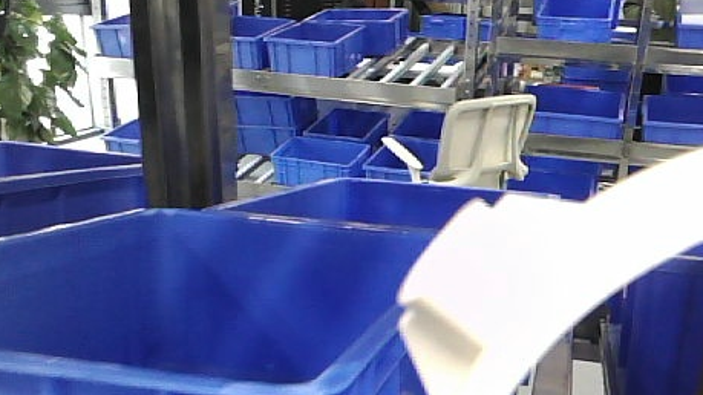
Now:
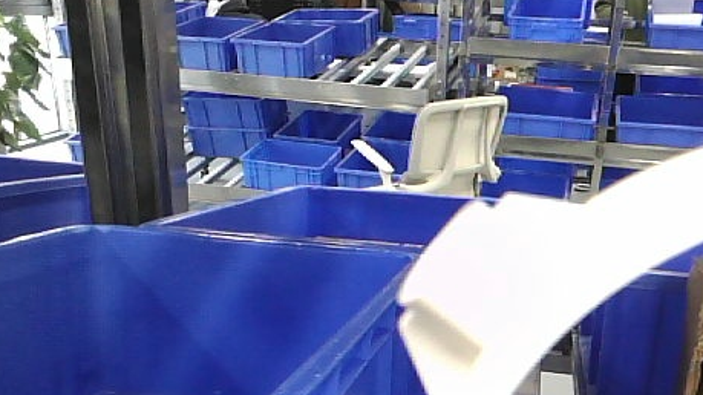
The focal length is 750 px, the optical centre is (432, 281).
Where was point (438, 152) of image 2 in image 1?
[466, 149]
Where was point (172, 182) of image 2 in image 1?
[222, 173]
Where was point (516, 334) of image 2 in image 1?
moved
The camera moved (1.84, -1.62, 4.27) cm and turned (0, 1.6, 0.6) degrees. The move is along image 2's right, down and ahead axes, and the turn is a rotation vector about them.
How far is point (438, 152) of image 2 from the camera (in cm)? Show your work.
In image 1: (466, 149)
Lens distortion: small
Corrected for the turn = (466, 149) rotated by (0, -1.6, -0.6) degrees = (444, 149)
Parallax in x = 444 - 438 = 6 px, too small to triangulate
Depth ~ 235.6 cm
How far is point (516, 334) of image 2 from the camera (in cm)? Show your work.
In image 1: it moved, so can't triangulate
Depth ~ 9.5 cm
